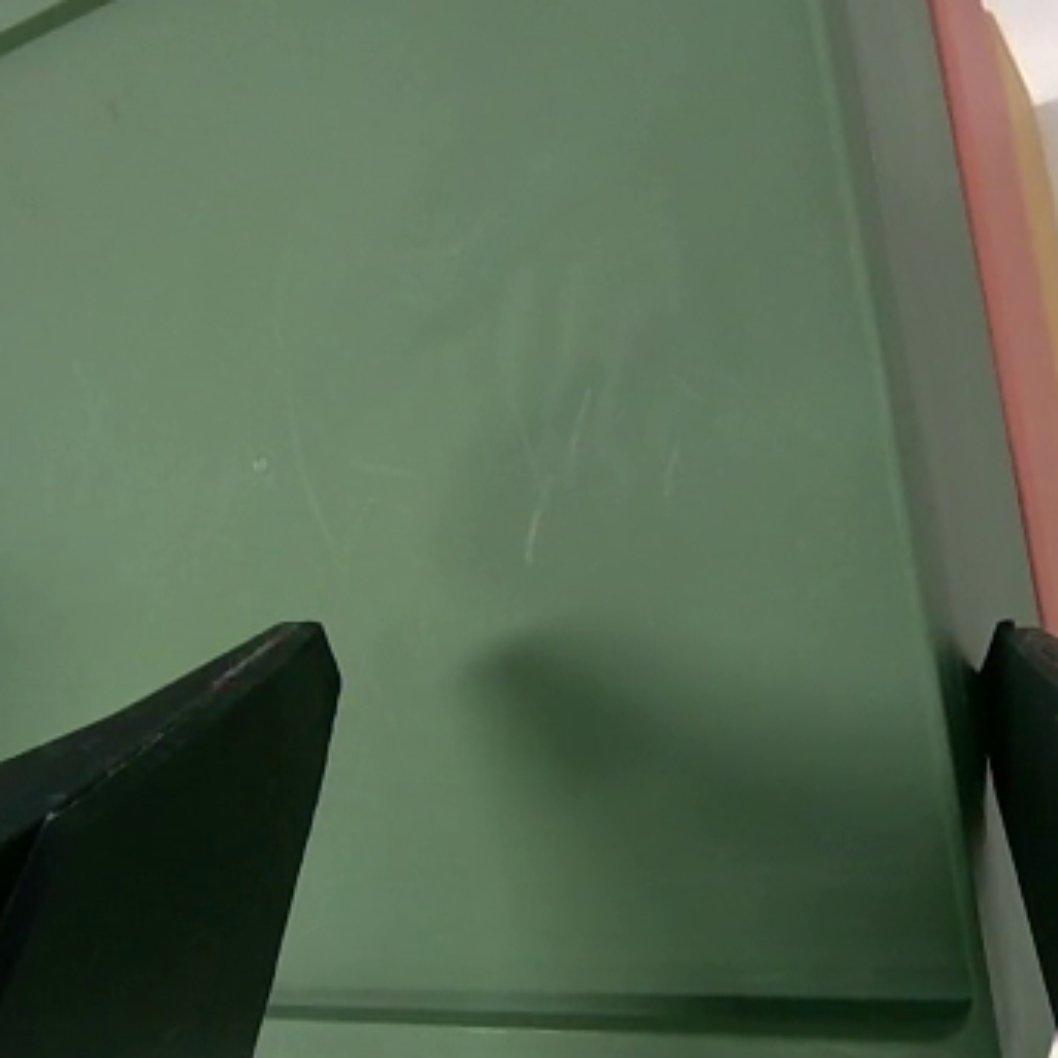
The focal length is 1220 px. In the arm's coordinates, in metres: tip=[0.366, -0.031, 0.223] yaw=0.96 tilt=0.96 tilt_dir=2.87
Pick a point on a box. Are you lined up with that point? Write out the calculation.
Box: pixel (382, 332)
Spot straight below the gripper: (648, 651)
Gap right in the image ≈ -0.039 m
Gap up in the image ≈ 0.041 m
Image right, in the arm's axes = (cos(yaw), sin(yaw)) = (cos(0.96), sin(0.96)) = (0.574, 0.819)
Image up, in the arm's axes = (-sin(yaw), cos(yaw)) = (-0.819, 0.574)
Move = gap right × image right + gap up × image up = -0.039 × (0.574, 0.819) + 0.041 × (-0.819, 0.574) = (-0.056, -0.008) m
Target = tip + move = (0.366, -0.031) + (-0.056, -0.008) = (0.310, -0.039) m
Length of the move = √((-0.056)² + (-0.008)²) = 0.057 m
Lined up (within 0.02 m)? 0.057 ≥ 0.02, so no
